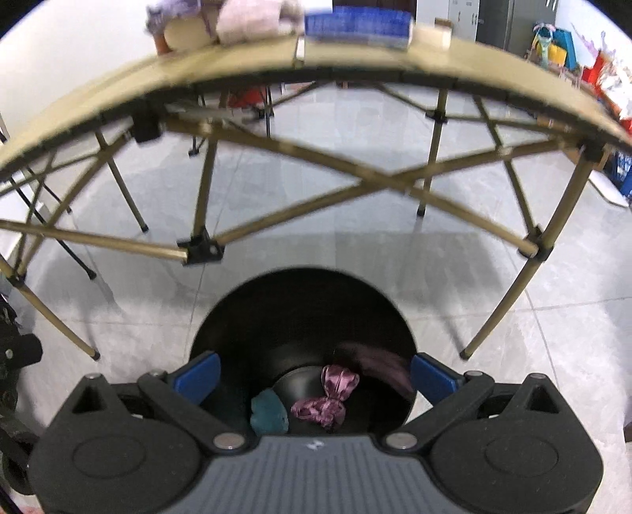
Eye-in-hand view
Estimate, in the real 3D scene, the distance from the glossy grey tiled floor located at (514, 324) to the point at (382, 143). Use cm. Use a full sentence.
The glossy grey tiled floor located at (514, 324) and the point at (382, 143) sit about 82.3 centimetres from each other.
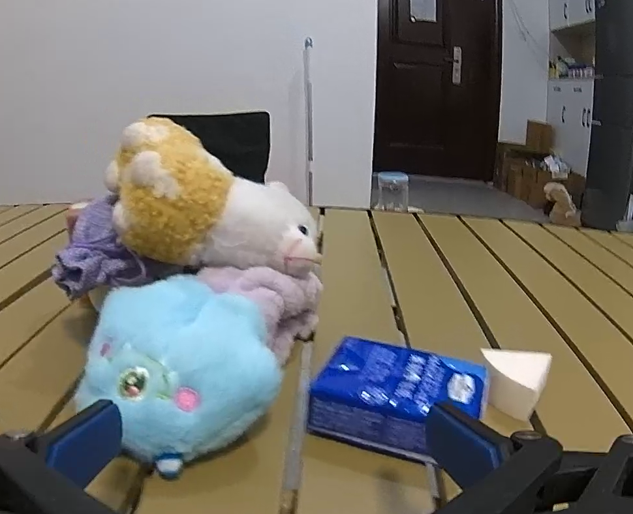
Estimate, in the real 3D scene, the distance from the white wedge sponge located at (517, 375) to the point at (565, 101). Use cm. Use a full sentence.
The white wedge sponge located at (517, 375) and the point at (565, 101) sit about 393.4 centimetres from each other.
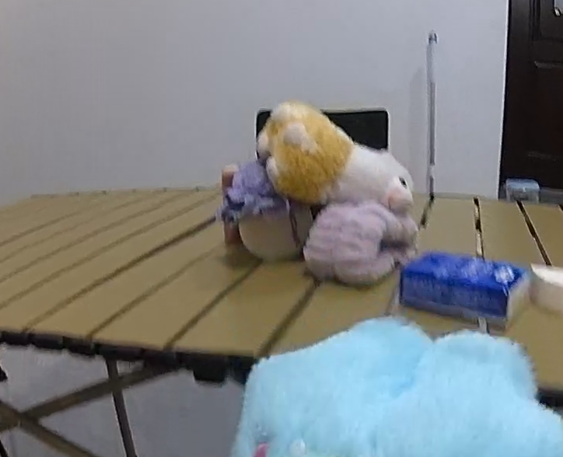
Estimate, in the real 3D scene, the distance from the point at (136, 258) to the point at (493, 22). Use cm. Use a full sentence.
The point at (136, 258) and the point at (493, 22) sit about 164.7 centimetres from each other.
